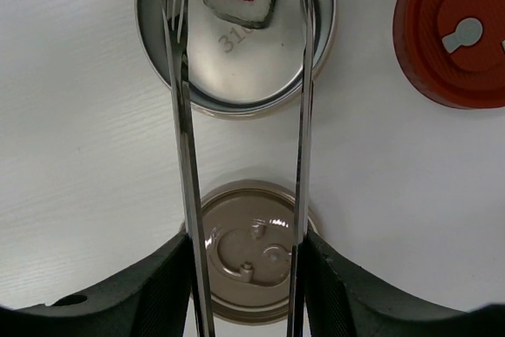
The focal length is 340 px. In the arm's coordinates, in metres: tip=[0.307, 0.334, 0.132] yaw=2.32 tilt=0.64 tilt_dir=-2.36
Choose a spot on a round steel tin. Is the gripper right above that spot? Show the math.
Round steel tin: pixel (248, 215)
Where the gripper would land: (250, 180)
Error right in the image ≈ -0.002 m
Error up in the image ≈ -0.026 m
Image right, in the arm's axes = (cos(yaw), sin(yaw)) = (cos(2.32), sin(2.32)) = (-0.681, 0.732)
Image up, in the arm's axes = (-sin(yaw), cos(yaw)) = (-0.732, -0.681)
Move = error right × image right + error up × image up = -0.002 × (-0.681, 0.732) + (-0.026) × (-0.732, -0.681) = (0.020, 0.016) m
Goal = tip + move = (0.307, 0.334) + (0.020, 0.016) = (0.327, 0.350) m
Distance to move = √(0.020² + 0.016²) = 0.026 m
Lined up (within 0.02 m)? 0.026 ≥ 0.02, so no
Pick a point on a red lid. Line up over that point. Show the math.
Red lid: pixel (465, 27)
Where the gripper would land: (250, 180)
Error right in the image ≈ 0.133 m
Error up in the image ≈ 0.105 m
Image right, in the arm's axes = (cos(yaw), sin(yaw)) = (cos(2.32), sin(2.32)) = (-0.681, 0.732)
Image up, in the arm's axes = (-sin(yaw), cos(yaw)) = (-0.732, -0.681)
Move = error right × image right + error up × image up = 0.133 × (-0.681, 0.732) + 0.105 × (-0.732, -0.681) = (-0.167, 0.026) m
Goal = tip + move = (0.307, 0.334) + (-0.167, 0.026) = (0.140, 0.360) m
Distance to move = √((-0.167)² + 0.026²) = 0.169 m
Lined up before moving (within 0.02 m)? 0.169 ≥ 0.02, so no
